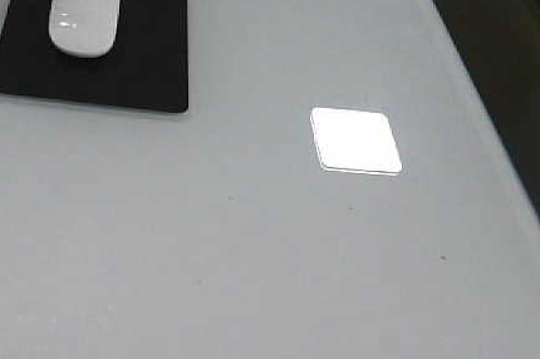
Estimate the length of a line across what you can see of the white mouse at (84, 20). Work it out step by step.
True size ~ 5.8 cm
Opposite edges: (49, 20), (117, 20)
Apparent size = 117 - 49 = 68 px
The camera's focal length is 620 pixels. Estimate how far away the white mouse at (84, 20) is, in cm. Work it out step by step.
Distance = focal length * true size / apparent size = 620 * 5.8 / 68 = 52.9 cm
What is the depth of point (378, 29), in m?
0.642
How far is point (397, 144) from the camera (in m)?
0.540
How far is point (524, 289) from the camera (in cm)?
46.5
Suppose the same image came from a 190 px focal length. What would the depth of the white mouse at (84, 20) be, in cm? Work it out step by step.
Distance = focal length * true size / apparent size = 190 * 5.8 / 68 = 16.2 cm
